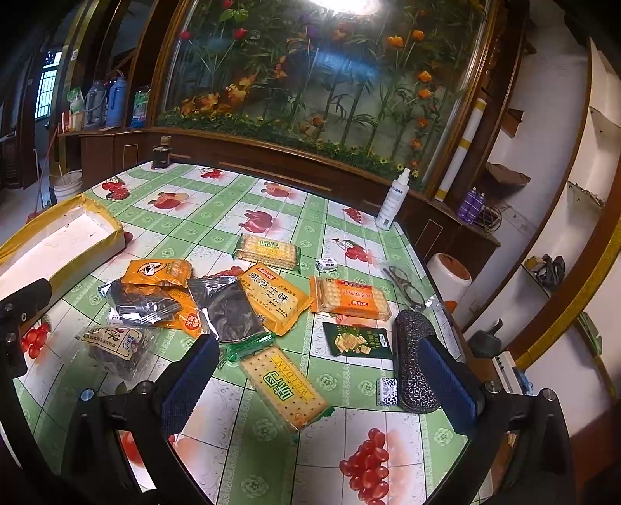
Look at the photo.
Horizontal position check: is the dark patterned case at (410, 326) right or left of the yellow-orange packet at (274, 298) in the image?

right

Which way along the image's horizontal axis does the white spray bottle need to go to meet the yellow-orange packet? Reply with left or right.

left

If the white spray bottle stays put, does the dark patterned case at (410, 326) need a nudge closer to the camera or farther from the camera to meet it?

farther

To reach the white spray bottle, which is stationary, would the yellow-orange packet move closer to the camera or farther from the camera?

farther

Is the white spray bottle closer to the camera than the orange-labelled cracker pack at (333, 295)? Answer closer if so, farther if not.

farther

